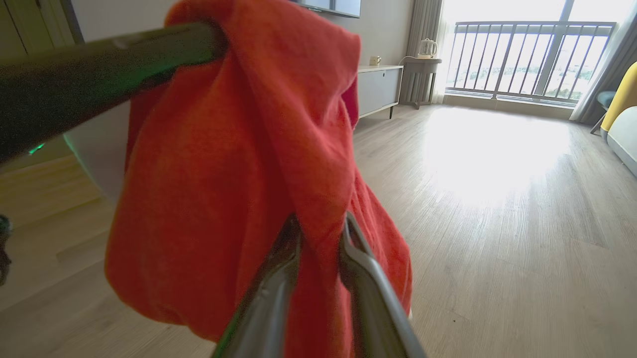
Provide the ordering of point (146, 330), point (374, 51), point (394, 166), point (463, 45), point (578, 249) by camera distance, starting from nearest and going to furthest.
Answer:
point (146, 330), point (578, 249), point (394, 166), point (374, 51), point (463, 45)

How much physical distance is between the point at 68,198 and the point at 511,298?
185.5cm

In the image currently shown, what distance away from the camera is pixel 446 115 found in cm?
268.6

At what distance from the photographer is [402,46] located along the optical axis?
3011 millimetres

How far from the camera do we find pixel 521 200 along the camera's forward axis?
1.168m

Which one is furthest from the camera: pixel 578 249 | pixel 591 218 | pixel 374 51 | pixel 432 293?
pixel 374 51

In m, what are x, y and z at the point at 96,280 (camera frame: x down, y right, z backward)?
(0.332, -0.712, -0.764)

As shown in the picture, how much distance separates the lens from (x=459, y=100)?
10.242 feet

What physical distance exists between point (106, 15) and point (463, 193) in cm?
180.9

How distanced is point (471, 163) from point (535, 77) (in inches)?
87.05

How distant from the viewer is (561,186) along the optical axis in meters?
1.276

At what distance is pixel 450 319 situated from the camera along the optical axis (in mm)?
648

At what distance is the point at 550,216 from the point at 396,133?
4.144 feet

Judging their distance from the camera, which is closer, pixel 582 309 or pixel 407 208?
pixel 582 309

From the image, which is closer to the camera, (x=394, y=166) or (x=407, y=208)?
(x=407, y=208)

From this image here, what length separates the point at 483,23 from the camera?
284.4cm

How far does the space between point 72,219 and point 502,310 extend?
5.392 ft

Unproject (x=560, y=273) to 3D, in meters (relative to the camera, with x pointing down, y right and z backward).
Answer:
(0.314, 0.793, -0.770)

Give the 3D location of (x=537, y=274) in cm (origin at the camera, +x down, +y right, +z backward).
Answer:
(31.5, 71.2, -77.1)

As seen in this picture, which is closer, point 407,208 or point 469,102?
point 407,208

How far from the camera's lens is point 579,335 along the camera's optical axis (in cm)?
58.8

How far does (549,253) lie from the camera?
2.796 feet

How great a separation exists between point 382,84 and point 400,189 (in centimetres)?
124.9
